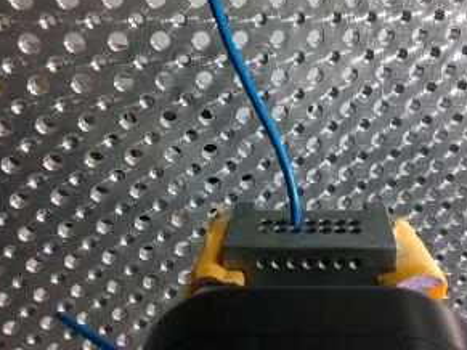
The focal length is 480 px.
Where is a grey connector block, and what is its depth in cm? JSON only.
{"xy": [339, 249], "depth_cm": 11.3}
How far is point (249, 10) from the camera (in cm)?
24.6
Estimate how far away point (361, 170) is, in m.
0.295
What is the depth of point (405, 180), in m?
0.304
